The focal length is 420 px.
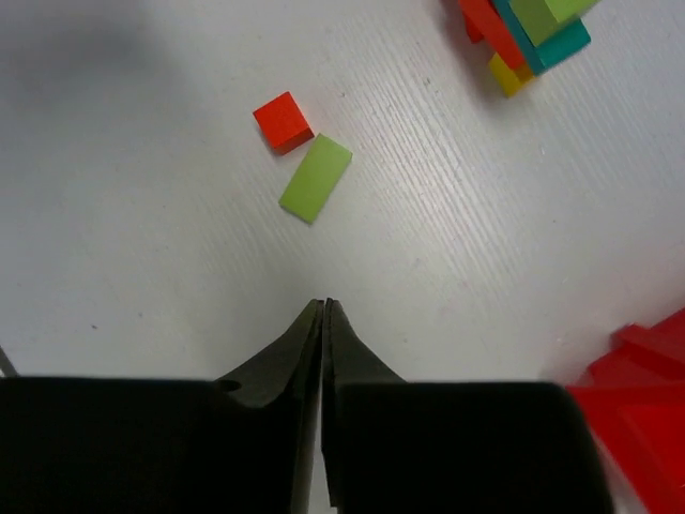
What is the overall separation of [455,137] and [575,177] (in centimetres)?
7.8

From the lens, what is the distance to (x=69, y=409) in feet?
0.108

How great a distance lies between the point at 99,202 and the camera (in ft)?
0.916

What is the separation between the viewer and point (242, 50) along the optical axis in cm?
26.5

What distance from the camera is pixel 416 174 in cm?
26.5

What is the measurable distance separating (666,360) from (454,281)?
4.62 inches

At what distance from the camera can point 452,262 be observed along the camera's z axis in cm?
26.8

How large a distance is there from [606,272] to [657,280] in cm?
3.2

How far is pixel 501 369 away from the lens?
27.2 cm

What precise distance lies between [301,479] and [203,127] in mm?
246

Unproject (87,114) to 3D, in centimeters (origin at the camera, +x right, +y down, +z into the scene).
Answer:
(-17.0, -9.9, 27.5)

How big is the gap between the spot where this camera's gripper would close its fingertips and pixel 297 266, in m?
0.128

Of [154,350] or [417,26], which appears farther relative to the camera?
[154,350]

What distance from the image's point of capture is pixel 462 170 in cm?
26.3

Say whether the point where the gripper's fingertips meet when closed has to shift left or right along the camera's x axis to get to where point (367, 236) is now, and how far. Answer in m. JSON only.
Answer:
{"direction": "right", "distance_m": 0.022}

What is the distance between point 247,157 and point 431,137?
11.8 cm

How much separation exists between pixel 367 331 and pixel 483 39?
0.196 metres

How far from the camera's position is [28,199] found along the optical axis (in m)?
0.282

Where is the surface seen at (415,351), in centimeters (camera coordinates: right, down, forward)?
(4.8, 5.8, 27.4)

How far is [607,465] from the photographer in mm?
271

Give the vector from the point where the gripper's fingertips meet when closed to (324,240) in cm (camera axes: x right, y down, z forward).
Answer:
(-0.5, -3.1, 12.2)

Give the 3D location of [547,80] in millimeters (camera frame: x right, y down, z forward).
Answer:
(126, -112, 255)

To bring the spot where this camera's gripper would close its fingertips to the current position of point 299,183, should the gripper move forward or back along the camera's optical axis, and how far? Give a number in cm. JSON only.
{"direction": "forward", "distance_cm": 11.0}

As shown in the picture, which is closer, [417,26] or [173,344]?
[417,26]

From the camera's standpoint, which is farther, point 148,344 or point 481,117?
point 148,344
